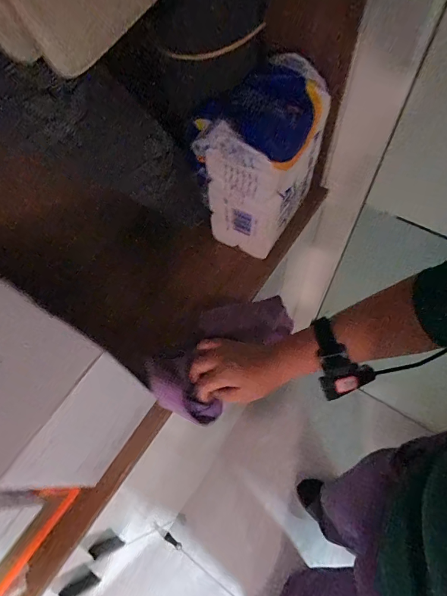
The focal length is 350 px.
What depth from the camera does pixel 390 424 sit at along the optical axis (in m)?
1.238

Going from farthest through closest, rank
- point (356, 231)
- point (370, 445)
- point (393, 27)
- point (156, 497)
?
point (370, 445), point (156, 497), point (356, 231), point (393, 27)

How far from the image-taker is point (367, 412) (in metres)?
1.256

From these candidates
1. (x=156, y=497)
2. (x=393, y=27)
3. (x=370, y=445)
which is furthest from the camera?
(x=370, y=445)

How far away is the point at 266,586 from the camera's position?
3.483 ft

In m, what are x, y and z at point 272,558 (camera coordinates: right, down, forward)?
(0.153, 0.815, 1.097)

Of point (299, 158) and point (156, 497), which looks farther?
point (156, 497)

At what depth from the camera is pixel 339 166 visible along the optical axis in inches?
24.22

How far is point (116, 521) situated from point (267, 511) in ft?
1.566

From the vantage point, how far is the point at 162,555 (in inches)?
42.27

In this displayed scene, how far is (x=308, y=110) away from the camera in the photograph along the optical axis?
1.553ft

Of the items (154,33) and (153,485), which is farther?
(153,485)

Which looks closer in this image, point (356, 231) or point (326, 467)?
point (356, 231)

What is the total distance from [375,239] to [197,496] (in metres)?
0.981

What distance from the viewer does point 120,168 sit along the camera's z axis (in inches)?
18.54

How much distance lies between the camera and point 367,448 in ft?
4.084

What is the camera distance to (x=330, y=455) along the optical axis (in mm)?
1246

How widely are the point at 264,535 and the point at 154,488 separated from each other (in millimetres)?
382

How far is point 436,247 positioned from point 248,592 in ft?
3.633

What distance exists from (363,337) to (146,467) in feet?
3.151

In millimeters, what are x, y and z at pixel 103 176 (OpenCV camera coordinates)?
(-163, -164, 477)

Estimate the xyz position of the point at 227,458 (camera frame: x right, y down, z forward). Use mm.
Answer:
(13, 556, 1217)

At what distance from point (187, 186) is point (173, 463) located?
97.0 cm
